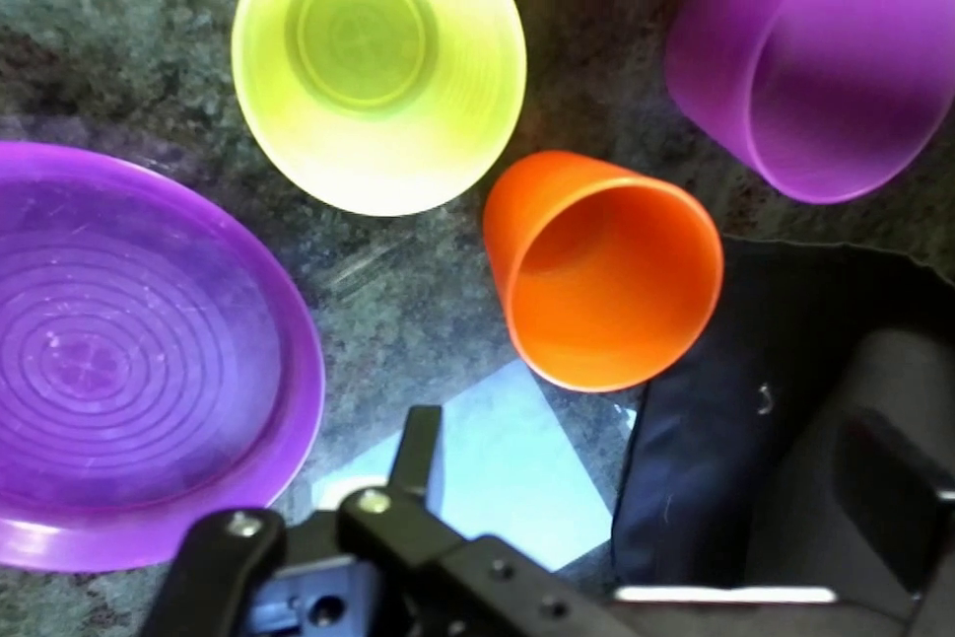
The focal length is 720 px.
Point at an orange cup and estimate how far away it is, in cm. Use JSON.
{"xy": [607, 280], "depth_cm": 29.3}
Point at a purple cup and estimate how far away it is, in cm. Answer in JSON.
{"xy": [840, 100], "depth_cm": 26.8}
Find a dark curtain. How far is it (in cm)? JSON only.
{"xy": [750, 424], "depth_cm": 39.7}
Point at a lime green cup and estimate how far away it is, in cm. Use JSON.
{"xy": [376, 100], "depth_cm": 27.1}
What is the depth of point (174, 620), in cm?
8.8
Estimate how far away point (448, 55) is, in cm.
25.3
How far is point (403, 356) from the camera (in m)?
0.33
